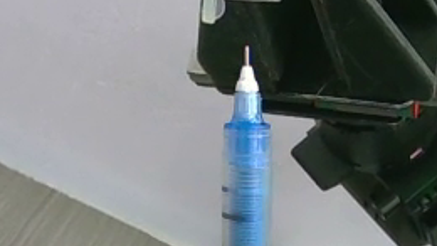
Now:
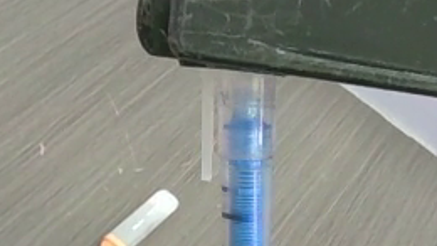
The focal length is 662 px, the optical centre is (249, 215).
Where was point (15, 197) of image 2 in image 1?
out of view
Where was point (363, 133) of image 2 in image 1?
out of view
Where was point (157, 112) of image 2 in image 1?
out of view
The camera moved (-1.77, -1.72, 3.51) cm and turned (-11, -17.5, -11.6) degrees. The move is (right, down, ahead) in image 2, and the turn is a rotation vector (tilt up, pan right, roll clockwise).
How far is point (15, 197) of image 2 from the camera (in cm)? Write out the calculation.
Match in image 1: out of view, so can't triangulate
Estimated depth ≈ 55.9 cm
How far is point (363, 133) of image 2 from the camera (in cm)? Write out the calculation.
Match in image 1: out of view, so can't triangulate
Estimated depth ≈ 75.6 cm
